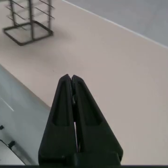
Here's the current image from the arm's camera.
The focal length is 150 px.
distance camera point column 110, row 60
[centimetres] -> About 50.7 cm from the camera.
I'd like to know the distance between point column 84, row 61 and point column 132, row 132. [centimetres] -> Close to 23.8 cm.
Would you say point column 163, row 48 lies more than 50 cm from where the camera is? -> yes
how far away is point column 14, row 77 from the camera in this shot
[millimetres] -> Estimated at 370 mm.
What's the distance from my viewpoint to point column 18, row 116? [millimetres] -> Somewhere near 548 mm.
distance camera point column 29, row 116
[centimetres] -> 45.7 cm from the camera.
